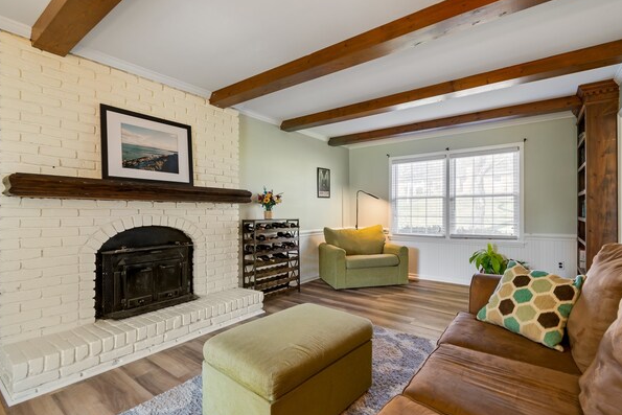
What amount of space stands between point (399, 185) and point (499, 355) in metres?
4.13

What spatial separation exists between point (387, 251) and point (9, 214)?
166 inches

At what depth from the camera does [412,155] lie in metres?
5.20

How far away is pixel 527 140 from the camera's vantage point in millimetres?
4243

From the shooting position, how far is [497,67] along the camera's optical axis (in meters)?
2.84

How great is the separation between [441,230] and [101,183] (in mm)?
4516

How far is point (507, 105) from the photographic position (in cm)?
387

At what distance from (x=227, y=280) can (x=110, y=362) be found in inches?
57.5

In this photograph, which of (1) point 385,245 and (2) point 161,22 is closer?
(2) point 161,22

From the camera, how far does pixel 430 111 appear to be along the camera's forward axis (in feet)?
13.4

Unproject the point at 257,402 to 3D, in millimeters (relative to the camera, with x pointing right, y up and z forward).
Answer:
(-239, -886, 1386)

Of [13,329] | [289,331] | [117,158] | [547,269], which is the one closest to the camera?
[289,331]

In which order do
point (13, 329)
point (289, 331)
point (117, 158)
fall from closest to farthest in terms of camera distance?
point (289, 331), point (13, 329), point (117, 158)

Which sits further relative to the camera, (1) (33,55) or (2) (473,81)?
(2) (473,81)

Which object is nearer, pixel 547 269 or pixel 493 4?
pixel 493 4

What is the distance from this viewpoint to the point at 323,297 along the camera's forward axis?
4.04 m

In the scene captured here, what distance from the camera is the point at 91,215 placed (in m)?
2.60

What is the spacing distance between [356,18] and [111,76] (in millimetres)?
2146

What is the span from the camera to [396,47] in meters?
2.25

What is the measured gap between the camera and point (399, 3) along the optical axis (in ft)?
6.46

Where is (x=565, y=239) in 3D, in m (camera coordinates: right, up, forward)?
(3.37, -0.43, 4.00)

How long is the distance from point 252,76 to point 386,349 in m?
2.74

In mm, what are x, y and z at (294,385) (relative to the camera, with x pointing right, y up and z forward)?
(-75, -822, 1412)
